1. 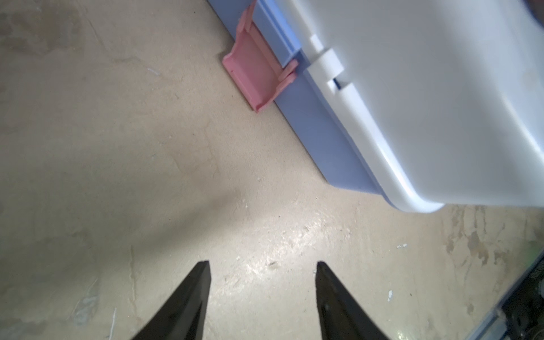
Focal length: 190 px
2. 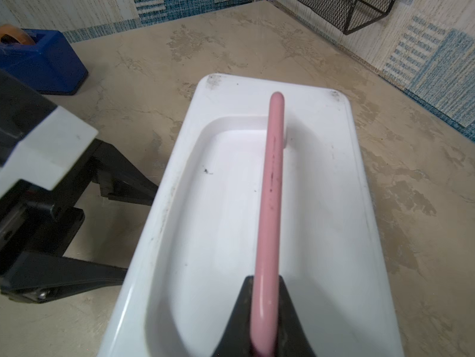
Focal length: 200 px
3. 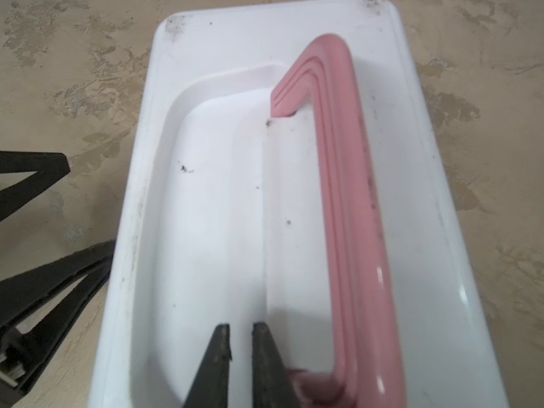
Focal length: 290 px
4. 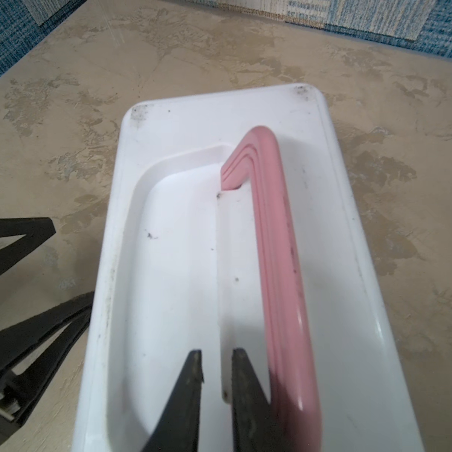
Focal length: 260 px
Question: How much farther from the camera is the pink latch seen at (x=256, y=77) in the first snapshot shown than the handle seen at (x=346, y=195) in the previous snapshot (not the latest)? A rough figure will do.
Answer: 62 millimetres.

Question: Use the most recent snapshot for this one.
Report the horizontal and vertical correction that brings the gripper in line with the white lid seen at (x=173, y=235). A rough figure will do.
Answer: Left 23 millimetres and up 17 millimetres.

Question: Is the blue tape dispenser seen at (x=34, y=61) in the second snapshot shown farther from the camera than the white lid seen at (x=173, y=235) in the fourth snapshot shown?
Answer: Yes.

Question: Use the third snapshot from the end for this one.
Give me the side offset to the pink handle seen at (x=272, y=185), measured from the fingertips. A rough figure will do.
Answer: Right 5 millimetres.

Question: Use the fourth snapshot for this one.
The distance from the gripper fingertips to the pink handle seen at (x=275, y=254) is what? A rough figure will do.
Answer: Roughly 46 millimetres.

